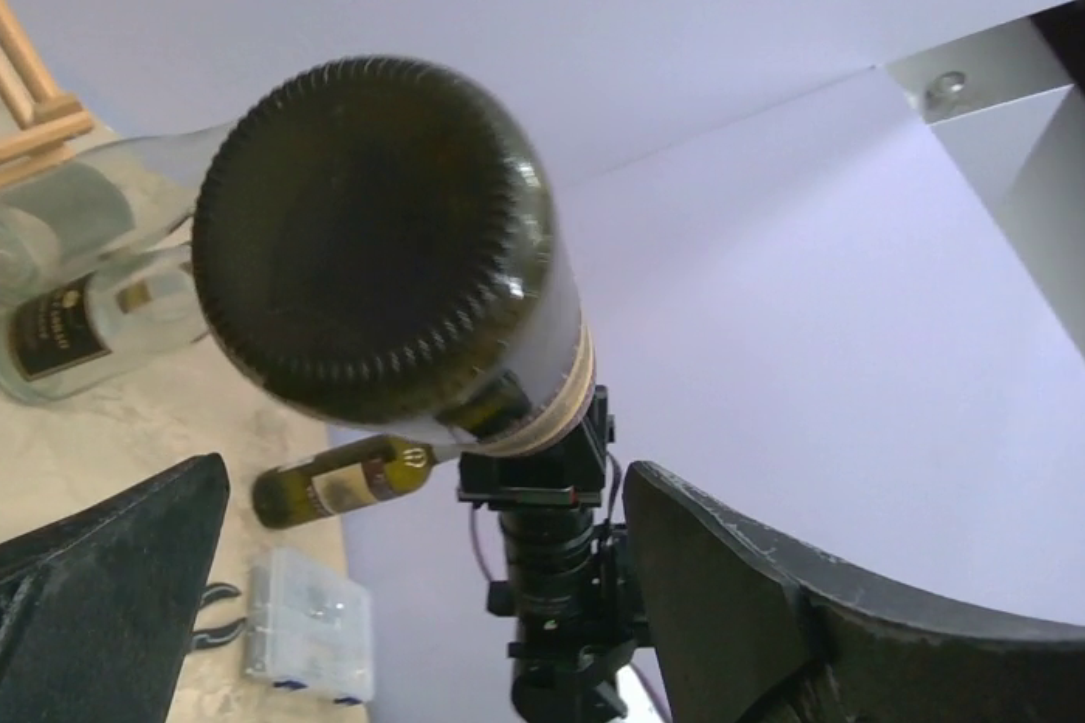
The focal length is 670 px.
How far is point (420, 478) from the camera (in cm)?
74.1
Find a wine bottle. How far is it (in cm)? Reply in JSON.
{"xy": [372, 469], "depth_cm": 72.7}
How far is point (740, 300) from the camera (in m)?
0.91
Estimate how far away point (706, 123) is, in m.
0.99
